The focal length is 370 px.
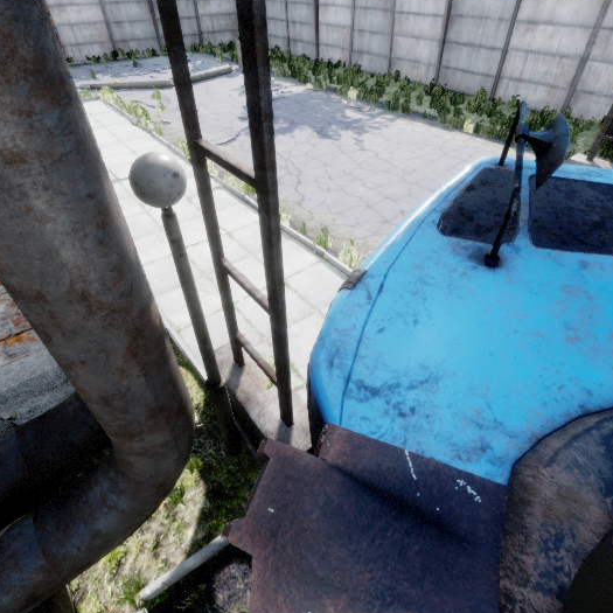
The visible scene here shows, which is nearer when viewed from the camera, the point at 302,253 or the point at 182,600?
the point at 182,600

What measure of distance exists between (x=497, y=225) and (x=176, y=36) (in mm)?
2732

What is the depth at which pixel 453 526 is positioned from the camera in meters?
1.22

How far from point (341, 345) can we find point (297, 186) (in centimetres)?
850

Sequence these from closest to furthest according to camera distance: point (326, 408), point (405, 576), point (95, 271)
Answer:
point (405, 576)
point (326, 408)
point (95, 271)

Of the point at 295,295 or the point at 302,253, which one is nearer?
the point at 295,295

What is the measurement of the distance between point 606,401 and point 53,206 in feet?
7.28

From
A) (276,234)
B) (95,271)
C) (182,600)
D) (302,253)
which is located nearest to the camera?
(95,271)

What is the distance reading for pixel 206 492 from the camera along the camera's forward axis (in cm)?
417

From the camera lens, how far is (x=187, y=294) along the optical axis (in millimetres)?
2768

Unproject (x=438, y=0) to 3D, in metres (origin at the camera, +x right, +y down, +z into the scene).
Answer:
(5.54, -12.83, 14.71)

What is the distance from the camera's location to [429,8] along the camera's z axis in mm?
15157

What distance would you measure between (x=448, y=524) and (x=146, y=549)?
12.0ft

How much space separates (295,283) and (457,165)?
6833 millimetres

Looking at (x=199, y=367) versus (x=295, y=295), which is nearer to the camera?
(x=199, y=367)

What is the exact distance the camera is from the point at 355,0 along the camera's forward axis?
17.9 m

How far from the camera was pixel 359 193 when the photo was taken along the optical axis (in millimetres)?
9145

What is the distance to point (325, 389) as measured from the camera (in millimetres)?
1525

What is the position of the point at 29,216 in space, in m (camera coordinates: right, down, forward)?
(-1.04, -0.34, 1.40)

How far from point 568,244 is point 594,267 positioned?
1.40 meters

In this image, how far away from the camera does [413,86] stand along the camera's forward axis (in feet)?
53.6

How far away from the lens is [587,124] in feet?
41.1

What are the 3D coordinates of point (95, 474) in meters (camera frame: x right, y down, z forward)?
(-1.62, 1.28, 3.00)
